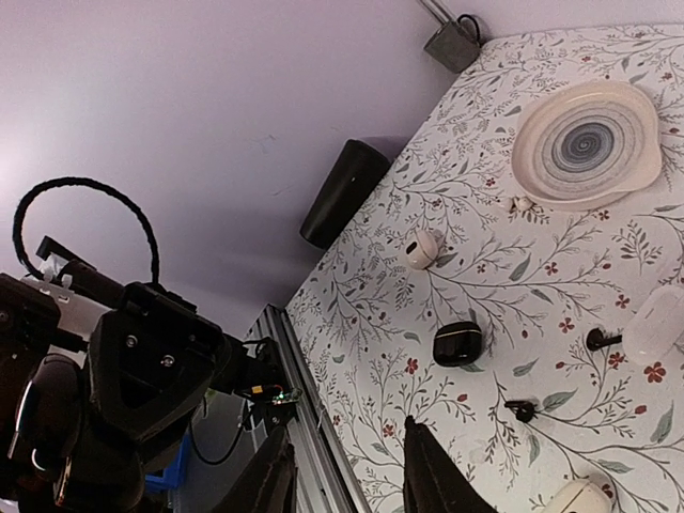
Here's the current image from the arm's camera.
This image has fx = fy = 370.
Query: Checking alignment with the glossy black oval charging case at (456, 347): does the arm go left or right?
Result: Going by the photo, right.
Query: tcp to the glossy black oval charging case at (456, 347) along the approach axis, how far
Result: 199 millimeters along the approach axis.
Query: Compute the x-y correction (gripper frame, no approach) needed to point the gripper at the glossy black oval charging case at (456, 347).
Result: Shift 108 millimeters to the right and 135 millimeters down.
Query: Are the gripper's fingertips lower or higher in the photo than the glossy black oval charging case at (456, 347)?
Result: In the photo, the gripper's fingertips appear lower than the glossy black oval charging case at (456, 347).
